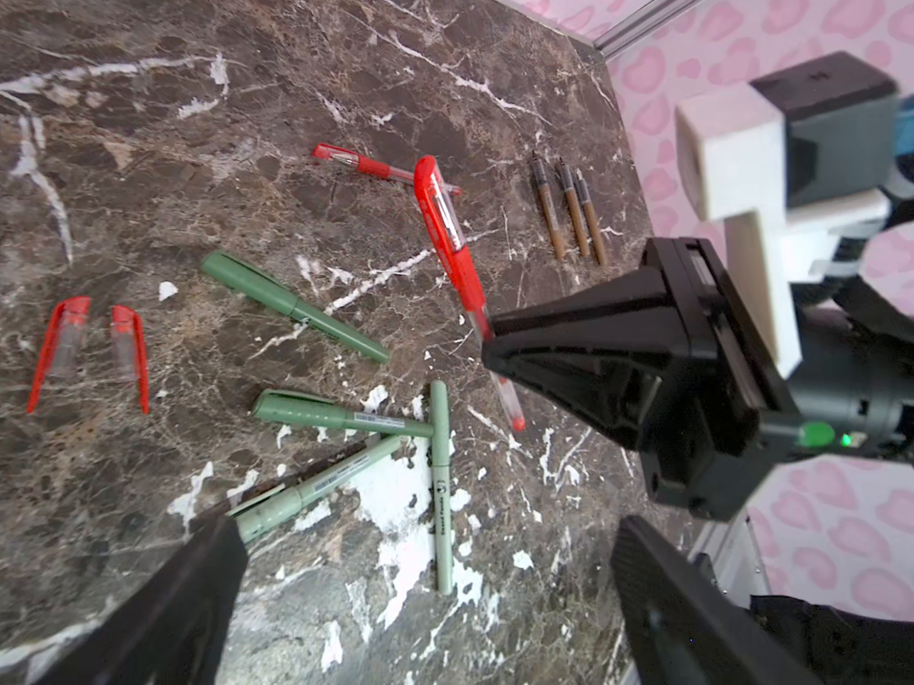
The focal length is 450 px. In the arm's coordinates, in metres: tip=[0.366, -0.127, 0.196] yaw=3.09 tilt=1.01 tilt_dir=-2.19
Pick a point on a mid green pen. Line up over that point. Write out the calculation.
Mid green pen: pixel (229, 271)
Spot straight below the gripper: (175, 490)
Offset right in the picture ≈ 0.007 m
Offset up in the picture ≈ 0.110 m
Picture right, in the arm's axes = (cos(yaw), sin(yaw)) = (cos(3.09), sin(3.09)) = (-0.999, 0.052)
Picture up, in the arm's axes = (-sin(yaw), cos(yaw)) = (-0.052, -0.999)
Move = offset right * picture right + offset up * picture up = 0.007 * (-0.999, 0.052) + 0.110 * (-0.052, -0.999) = (-0.013, -0.110) m
Target = tip + move = (0.366, -0.127) + (-0.013, -0.110) = (0.353, -0.237) m
Length of the move = sqrt((-0.013)^2 + (-0.110)^2) = 0.111 m
Lined up before the move (within 0.02 m)? 0.111 >= 0.02, so no
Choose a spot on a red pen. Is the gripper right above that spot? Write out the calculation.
Red pen: pixel (367, 165)
Spot straight below the gripper: (175, 490)
Offset right in the picture ≈ 0.098 m
Offset up in the picture ≈ 0.213 m
Picture right, in the arm's axes = (cos(yaw), sin(yaw)) = (cos(3.09), sin(3.09)) = (-0.999, 0.052)
Picture up, in the arm's axes = (-sin(yaw), cos(yaw)) = (-0.052, -0.999)
Move = offset right * picture right + offset up * picture up = 0.098 * (-0.999, 0.052) + 0.213 * (-0.052, -0.999) = (-0.109, -0.208) m
Target = tip + move = (0.366, -0.127) + (-0.109, -0.208) = (0.257, -0.335) m
Length of the move = sqrt((-0.109)^2 + (-0.208)^2) = 0.235 m
Lined up (within 0.02 m)? 0.235 >= 0.02, so no
